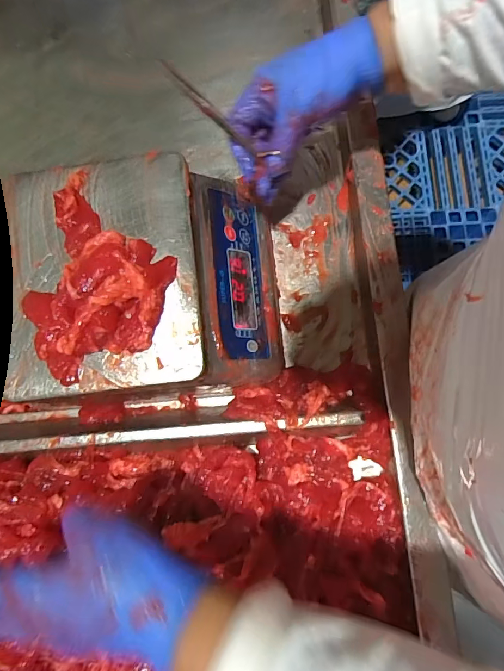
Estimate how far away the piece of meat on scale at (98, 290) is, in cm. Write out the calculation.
Edges: (87, 173), (35, 348)
Physical size ≈ 16.4 cm
Size in pixels = sqrt((87 - 35)^2 + (348 - 173)^2) = 183 px
Focal length ≈ 410 px
Depth = focal length * physical size / size in pixels = 410 * 16.4 / 183 = 36.7 cm
